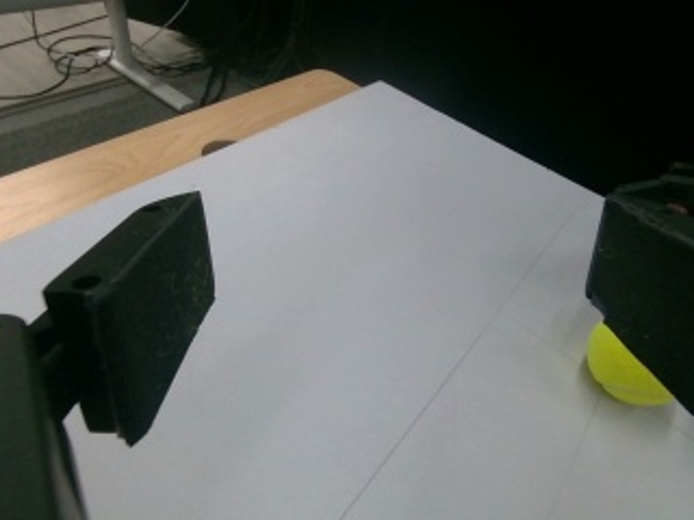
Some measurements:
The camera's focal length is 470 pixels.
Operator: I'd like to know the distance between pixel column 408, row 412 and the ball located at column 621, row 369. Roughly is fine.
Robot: 0.14 m.
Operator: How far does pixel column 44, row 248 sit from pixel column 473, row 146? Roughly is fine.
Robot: 0.45 m.
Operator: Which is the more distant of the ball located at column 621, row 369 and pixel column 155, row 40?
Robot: Pixel column 155, row 40.
